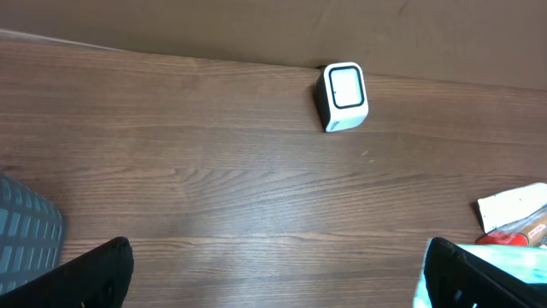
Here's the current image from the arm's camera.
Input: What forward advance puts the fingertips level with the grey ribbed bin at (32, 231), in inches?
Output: 8
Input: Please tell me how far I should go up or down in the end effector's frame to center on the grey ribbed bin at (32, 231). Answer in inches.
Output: down by 7
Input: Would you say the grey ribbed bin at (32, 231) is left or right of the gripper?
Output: left
